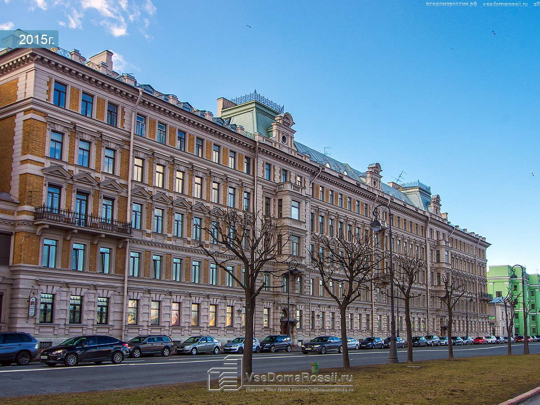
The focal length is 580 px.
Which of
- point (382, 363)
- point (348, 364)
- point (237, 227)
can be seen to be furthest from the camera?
point (237, 227)

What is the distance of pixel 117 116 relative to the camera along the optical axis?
1706 inches

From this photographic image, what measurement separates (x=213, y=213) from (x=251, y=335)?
1132 inches

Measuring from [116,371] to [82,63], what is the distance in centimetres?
2382

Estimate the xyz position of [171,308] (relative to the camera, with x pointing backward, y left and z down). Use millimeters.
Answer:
(-45577, 7745, 8315)

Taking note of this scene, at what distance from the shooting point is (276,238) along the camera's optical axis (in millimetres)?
57466

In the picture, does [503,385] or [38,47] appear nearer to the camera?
[503,385]

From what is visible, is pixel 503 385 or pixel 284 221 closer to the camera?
pixel 503 385

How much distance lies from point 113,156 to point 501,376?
30.3 m

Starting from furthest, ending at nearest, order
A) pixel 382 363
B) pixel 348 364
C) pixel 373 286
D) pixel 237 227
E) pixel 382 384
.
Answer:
1. pixel 373 286
2. pixel 237 227
3. pixel 382 363
4. pixel 348 364
5. pixel 382 384

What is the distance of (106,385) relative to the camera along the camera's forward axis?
19236 millimetres

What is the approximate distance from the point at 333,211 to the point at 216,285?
70.5ft

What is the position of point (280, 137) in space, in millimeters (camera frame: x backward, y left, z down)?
(-59459, -1090, -6631)

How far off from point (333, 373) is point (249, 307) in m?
4.73

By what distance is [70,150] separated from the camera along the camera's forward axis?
130 feet

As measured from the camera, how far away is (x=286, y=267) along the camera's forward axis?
184ft

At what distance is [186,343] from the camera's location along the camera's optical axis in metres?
41.8

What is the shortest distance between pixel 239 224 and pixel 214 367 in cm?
2341

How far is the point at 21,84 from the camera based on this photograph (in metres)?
38.4

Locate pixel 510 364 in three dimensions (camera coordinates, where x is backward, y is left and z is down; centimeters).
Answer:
(-3153, -1321, 887)

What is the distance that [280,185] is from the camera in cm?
5802

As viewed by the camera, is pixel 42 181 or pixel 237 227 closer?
pixel 42 181

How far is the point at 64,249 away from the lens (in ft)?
126
